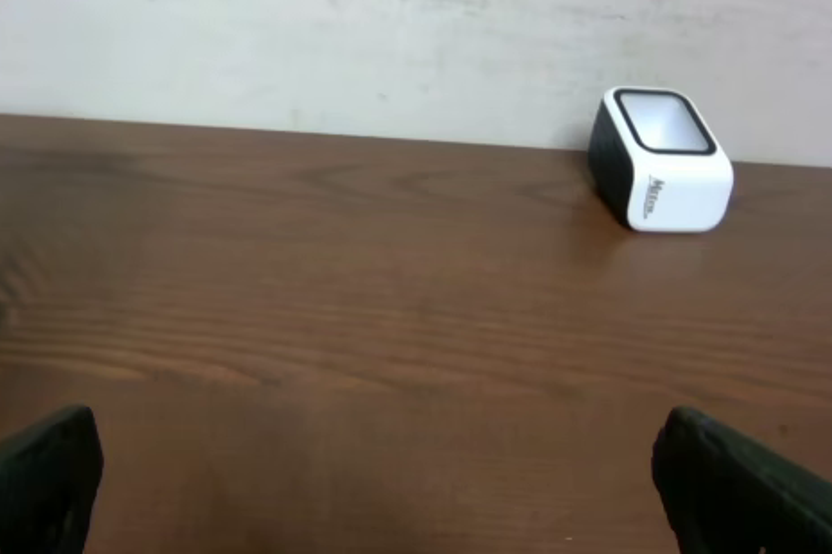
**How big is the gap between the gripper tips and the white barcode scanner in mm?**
437 mm

